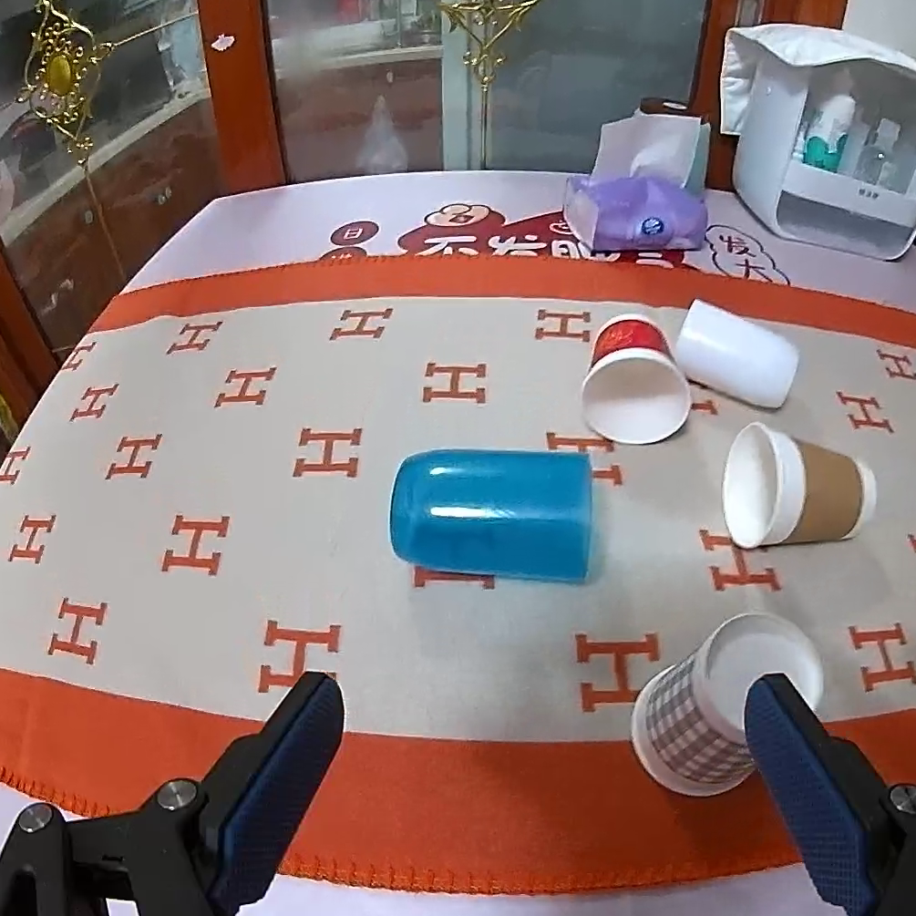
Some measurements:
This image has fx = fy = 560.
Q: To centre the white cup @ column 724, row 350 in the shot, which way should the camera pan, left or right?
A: right
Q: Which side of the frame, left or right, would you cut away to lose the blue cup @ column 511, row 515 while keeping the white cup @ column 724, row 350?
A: left
